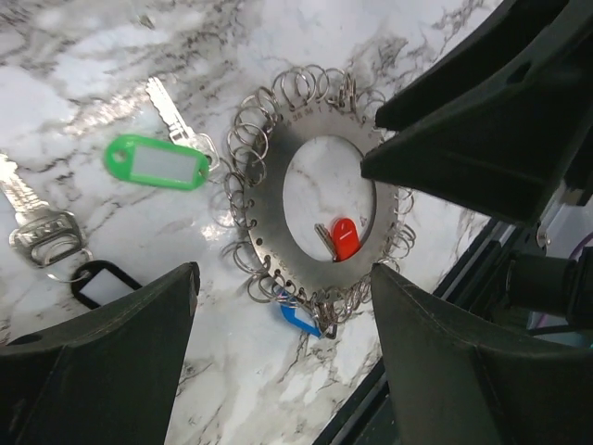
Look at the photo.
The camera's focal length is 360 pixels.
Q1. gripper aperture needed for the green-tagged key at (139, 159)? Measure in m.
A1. Roughly 0.022 m.

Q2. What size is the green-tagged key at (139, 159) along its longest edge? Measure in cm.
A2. Approximately 4.8 cm.

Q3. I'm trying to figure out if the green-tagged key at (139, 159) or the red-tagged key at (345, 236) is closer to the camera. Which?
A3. Pretty sure it's the green-tagged key.

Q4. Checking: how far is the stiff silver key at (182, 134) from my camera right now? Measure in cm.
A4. Maybe 18.6 cm.

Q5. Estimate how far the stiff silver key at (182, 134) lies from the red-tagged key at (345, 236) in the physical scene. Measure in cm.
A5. It's about 12.8 cm.

